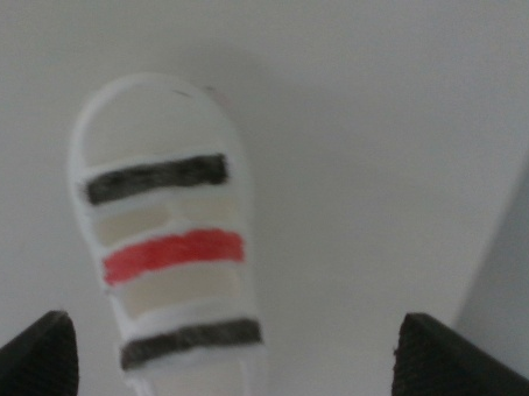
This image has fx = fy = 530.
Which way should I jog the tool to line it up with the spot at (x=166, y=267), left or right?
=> left
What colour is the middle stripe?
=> The middle stripe is red.
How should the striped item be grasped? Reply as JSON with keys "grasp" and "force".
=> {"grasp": "close the fingers across its narrow width, near the middle", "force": "gentle"}
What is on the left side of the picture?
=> It is a long, round-ended item with stripes across it, shaped rather like a shoe sole.
